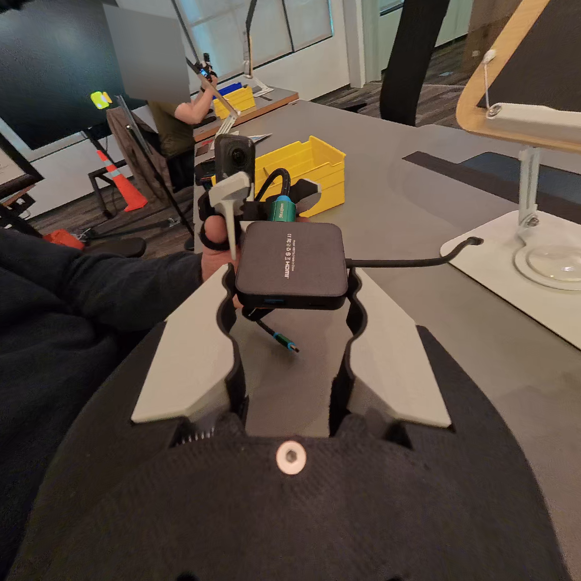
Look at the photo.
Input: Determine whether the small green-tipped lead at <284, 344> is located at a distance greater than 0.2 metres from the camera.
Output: yes
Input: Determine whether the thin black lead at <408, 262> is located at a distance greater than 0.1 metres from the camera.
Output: yes
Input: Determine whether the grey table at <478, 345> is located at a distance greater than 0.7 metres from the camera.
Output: no
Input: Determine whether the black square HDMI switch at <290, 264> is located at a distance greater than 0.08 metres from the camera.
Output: yes
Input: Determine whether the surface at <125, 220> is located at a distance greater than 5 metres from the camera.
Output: no
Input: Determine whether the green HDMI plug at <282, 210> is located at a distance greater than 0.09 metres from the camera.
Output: yes
